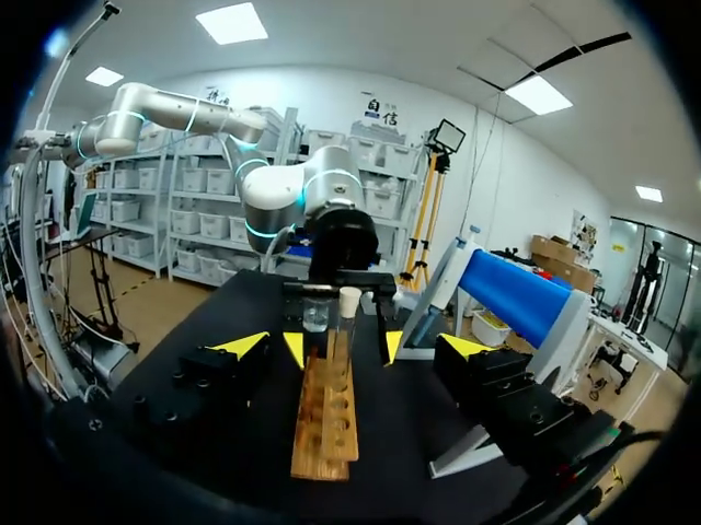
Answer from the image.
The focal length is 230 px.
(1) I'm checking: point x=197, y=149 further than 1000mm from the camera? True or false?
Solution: True.
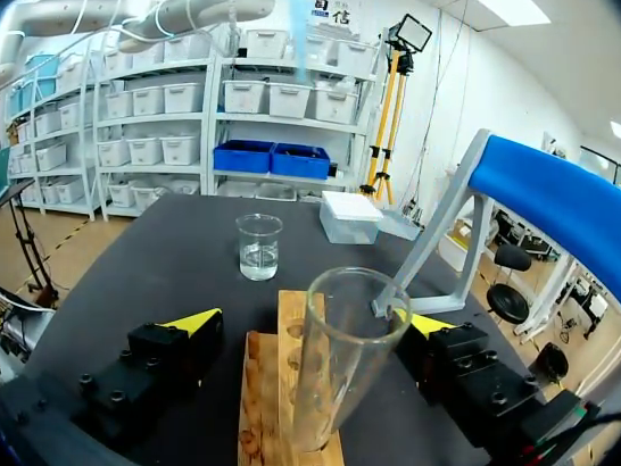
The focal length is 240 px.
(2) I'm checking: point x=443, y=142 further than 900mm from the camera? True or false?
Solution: True.
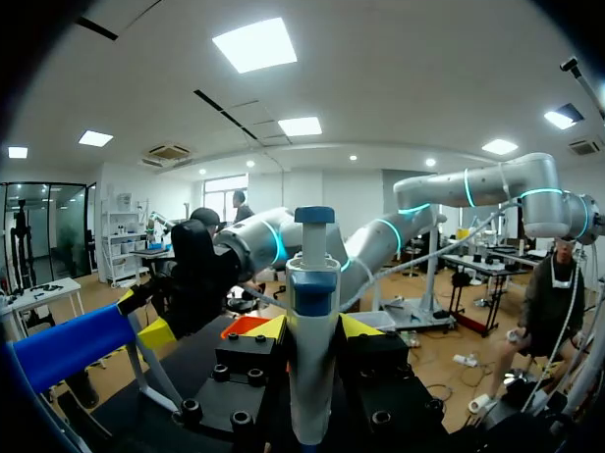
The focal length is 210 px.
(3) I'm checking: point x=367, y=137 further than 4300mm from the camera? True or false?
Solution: False.
